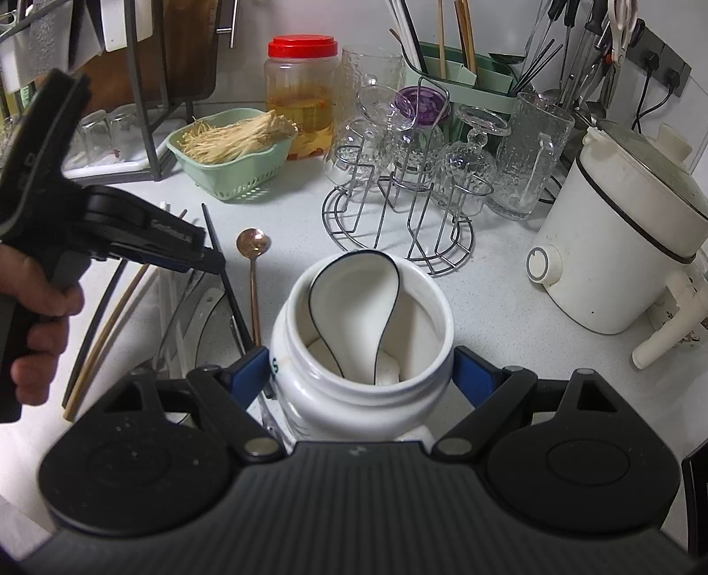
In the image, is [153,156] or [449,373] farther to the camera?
[153,156]

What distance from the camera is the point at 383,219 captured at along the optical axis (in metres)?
0.35

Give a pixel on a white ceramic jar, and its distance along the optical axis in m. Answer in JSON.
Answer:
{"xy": [354, 389], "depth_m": 0.093}

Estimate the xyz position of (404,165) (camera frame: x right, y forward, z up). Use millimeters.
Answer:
(47, 327, 111)

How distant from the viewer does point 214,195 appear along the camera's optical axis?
1.116 ft

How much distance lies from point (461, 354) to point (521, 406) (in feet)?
0.15

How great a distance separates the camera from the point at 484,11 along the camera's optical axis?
339mm

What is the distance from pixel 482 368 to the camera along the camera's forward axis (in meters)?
0.10

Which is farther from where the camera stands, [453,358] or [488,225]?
[488,225]

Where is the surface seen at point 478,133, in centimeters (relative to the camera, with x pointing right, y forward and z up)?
(11.8, 28.9, 13.7)

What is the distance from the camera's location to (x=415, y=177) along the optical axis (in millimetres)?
346

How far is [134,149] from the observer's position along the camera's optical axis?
36.8 centimetres

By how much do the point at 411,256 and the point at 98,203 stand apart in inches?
10.73

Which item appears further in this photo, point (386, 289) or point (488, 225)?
point (488, 225)

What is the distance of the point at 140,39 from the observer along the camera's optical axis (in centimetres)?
25.7

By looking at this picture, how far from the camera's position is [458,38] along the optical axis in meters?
0.37

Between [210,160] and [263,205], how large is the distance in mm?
84

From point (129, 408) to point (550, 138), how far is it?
398 mm
